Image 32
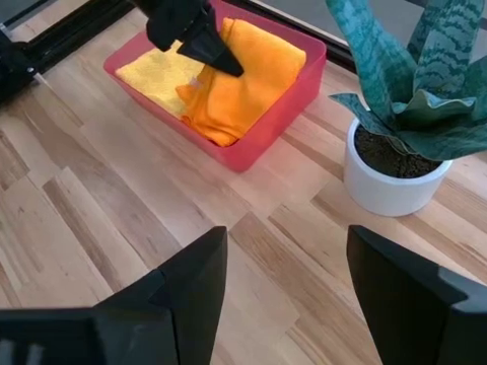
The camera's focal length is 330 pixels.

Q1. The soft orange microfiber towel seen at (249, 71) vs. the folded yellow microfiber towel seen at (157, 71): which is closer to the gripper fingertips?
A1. soft orange microfiber towel

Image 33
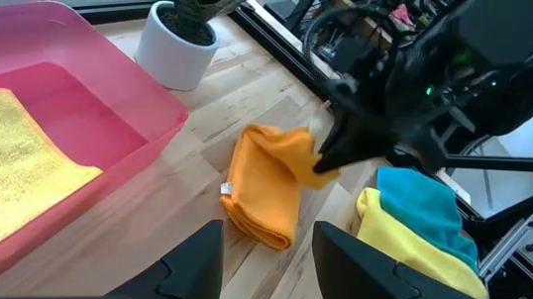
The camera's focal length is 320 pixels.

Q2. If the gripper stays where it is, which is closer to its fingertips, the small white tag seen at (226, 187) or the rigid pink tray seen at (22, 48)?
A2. small white tag

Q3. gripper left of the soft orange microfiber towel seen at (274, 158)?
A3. Yes.

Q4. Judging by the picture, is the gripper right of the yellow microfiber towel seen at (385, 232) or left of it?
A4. left

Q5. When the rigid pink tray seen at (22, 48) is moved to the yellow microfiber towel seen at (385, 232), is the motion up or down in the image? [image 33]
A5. down

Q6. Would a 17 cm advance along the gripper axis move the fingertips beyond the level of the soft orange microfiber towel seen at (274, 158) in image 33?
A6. No.

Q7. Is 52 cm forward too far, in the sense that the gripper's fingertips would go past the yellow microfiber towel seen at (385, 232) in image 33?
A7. Yes.

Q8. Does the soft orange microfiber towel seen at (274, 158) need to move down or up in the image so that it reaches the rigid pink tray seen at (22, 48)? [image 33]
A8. up

